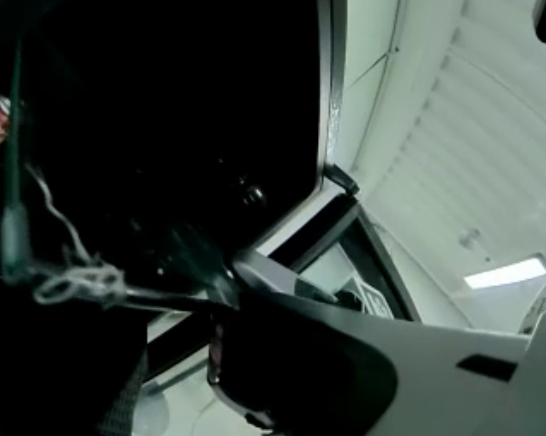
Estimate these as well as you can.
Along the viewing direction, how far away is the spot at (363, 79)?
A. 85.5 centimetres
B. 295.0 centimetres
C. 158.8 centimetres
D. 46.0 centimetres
C
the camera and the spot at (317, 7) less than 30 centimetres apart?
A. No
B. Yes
B
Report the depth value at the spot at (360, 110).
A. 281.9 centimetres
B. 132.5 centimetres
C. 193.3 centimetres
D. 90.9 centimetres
C
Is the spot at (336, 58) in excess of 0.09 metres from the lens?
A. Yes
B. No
A
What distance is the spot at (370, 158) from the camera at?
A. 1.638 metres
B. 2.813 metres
B
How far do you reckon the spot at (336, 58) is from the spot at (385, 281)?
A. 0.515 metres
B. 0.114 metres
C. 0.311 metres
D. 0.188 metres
C
